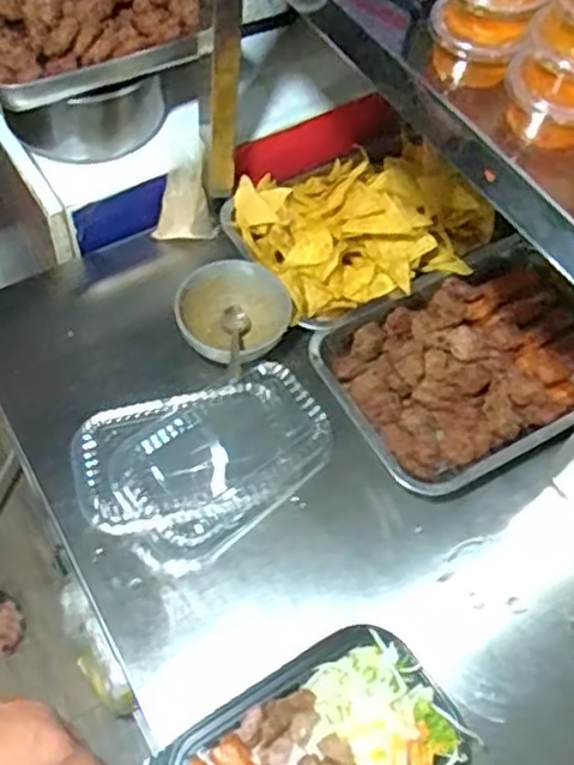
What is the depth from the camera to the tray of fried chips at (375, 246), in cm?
82.6
